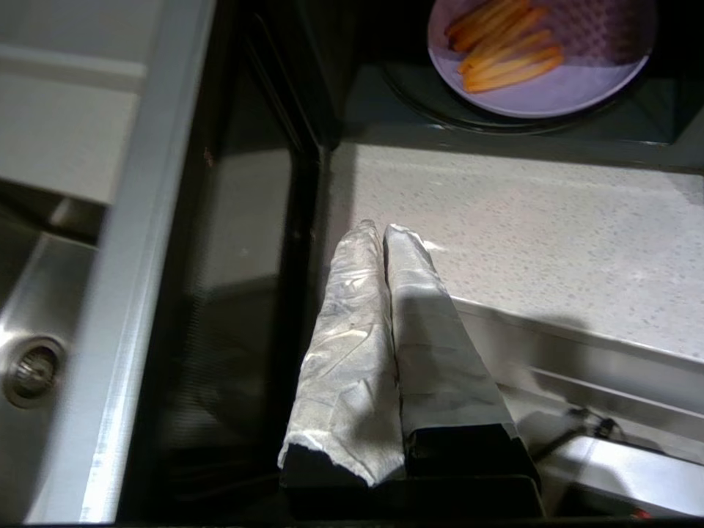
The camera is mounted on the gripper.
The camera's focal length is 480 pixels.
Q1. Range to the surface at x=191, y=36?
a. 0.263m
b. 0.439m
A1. a. 0.263m

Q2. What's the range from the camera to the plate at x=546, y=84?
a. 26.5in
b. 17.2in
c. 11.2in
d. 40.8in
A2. b. 17.2in

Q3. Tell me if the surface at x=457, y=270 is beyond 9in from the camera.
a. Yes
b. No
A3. a. Yes

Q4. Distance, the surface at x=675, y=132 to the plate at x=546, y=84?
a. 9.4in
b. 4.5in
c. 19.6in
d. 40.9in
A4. b. 4.5in

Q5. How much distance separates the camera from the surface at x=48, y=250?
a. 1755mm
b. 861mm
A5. b. 861mm

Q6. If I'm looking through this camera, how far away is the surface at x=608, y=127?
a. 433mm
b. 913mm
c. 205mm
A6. a. 433mm

